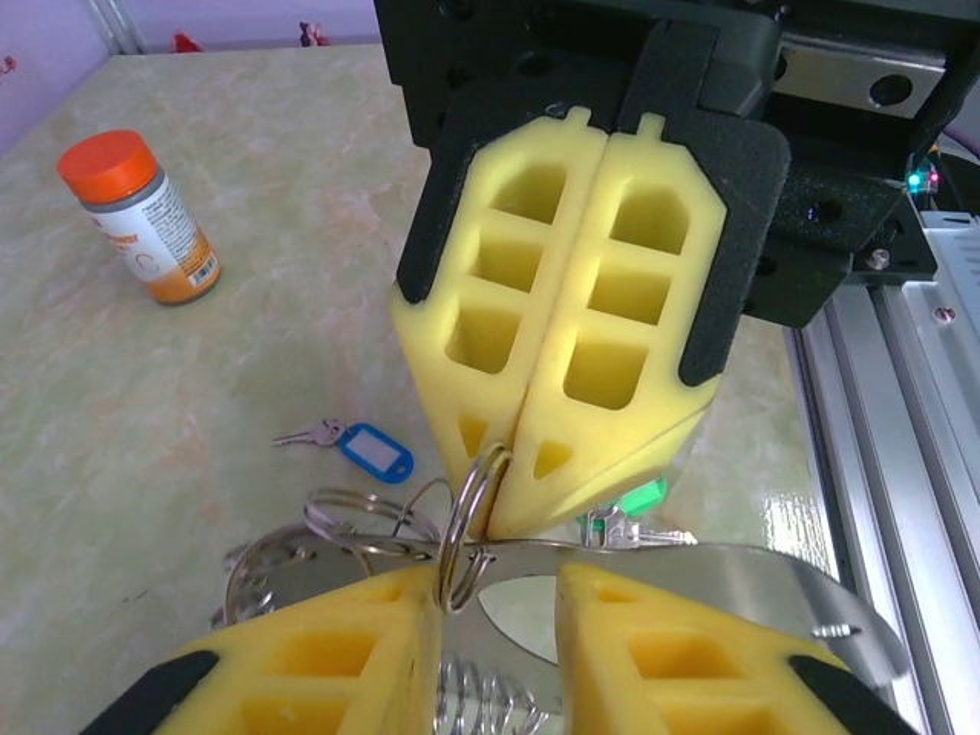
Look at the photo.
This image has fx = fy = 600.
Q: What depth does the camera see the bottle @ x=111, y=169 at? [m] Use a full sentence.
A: From the viewpoint of this photo, the bottle @ x=111, y=169 is 0.351 metres away.
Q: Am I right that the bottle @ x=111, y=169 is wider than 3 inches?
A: No
